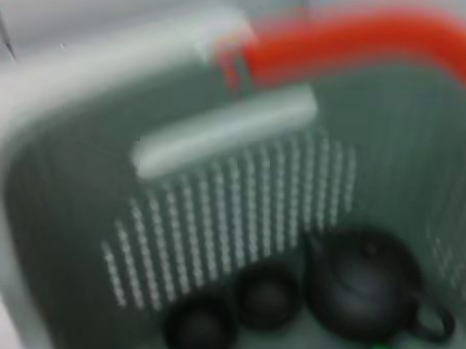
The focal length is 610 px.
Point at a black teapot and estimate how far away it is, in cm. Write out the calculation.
Location: (364, 293)
Opposite edges: (379, 229), (379, 342)
Apparent span = 342 - 229 = 113 px
Actual span ≈ 7.4 cm
Depth = focal length * actual span / apparent span = 610 * 7.4 / 113 = 39.9 cm
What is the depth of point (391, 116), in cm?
38.1
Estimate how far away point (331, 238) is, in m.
0.425
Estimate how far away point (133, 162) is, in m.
0.326
